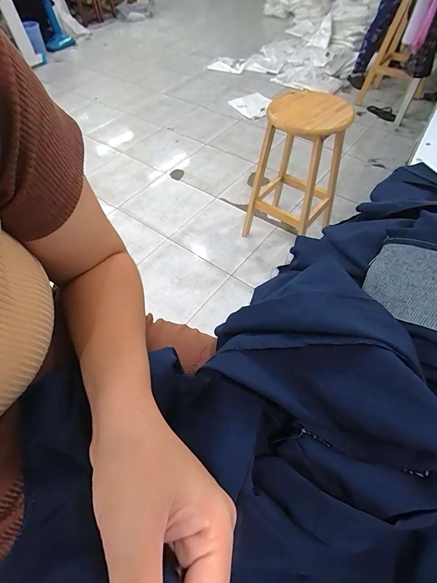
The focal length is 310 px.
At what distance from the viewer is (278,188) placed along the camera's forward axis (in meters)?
1.419

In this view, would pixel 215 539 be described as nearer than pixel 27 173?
Yes

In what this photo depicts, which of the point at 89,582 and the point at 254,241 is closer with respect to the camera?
the point at 89,582

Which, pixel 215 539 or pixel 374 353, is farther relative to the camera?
pixel 374 353

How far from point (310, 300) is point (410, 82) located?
7.768ft

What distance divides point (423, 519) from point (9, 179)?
31.3cm

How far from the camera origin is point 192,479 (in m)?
0.161

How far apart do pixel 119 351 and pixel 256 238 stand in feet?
4.294

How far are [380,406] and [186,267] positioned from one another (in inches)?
45.76

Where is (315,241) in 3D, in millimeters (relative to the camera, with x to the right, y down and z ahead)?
(143, -74, 452)

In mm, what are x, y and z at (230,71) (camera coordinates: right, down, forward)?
(89, -1667, 2297)

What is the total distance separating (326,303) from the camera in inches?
11.35

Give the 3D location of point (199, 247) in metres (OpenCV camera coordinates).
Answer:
(-0.091, -0.209, 1.440)

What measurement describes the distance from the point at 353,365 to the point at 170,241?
1281 millimetres

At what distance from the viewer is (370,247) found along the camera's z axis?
1.242ft

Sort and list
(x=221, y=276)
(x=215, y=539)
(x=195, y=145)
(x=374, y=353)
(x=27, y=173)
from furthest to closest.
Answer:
(x=195, y=145), (x=221, y=276), (x=374, y=353), (x=27, y=173), (x=215, y=539)

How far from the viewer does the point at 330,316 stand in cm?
27.9

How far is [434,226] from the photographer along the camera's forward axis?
0.333 metres

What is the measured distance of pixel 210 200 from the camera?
160.8cm

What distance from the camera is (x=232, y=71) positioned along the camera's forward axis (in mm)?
2292

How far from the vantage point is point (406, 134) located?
1914 mm

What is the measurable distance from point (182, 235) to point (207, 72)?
1.609 meters

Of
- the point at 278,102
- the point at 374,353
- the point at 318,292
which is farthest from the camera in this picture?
the point at 278,102
